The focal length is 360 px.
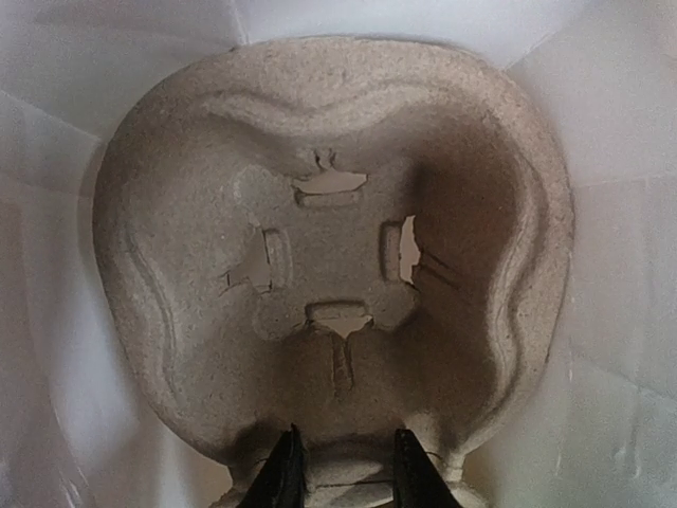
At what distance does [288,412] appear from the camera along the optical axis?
0.09 meters

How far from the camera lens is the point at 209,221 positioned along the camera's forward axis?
0.287 ft

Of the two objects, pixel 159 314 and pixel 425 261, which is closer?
pixel 159 314

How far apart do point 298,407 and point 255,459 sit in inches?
0.76

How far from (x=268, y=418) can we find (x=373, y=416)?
0.03 meters

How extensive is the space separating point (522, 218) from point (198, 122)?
0.07 metres

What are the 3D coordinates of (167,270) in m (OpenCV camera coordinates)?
(-0.041, 0.002, 0.075)

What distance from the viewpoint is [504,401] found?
0.265 ft

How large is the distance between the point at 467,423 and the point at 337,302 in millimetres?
54

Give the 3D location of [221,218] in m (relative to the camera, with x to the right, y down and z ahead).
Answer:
(-0.033, -0.011, 0.091)

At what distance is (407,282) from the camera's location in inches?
4.34

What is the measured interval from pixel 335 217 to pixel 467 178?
4.0 cm

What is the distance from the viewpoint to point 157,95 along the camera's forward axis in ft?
0.19

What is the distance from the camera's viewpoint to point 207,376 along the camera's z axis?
89mm

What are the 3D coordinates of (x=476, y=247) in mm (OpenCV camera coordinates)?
(31, -3, 81)

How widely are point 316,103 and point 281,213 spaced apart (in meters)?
0.05

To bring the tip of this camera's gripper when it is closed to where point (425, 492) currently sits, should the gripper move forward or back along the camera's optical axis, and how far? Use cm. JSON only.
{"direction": "back", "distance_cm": 3.1}

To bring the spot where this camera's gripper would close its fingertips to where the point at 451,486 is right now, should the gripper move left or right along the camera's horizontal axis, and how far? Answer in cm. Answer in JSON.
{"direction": "right", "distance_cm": 3.0}

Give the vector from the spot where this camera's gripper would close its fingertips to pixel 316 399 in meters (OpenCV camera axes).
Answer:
(-0.009, -0.014, 0.003)

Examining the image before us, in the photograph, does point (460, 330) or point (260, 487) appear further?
point (460, 330)

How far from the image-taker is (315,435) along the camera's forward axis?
0.09 meters

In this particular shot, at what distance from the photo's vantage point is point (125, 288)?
0.222 ft

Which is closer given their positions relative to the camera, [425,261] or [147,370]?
[147,370]

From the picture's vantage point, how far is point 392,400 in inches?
3.78

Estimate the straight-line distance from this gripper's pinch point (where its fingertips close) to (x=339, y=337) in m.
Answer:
0.04
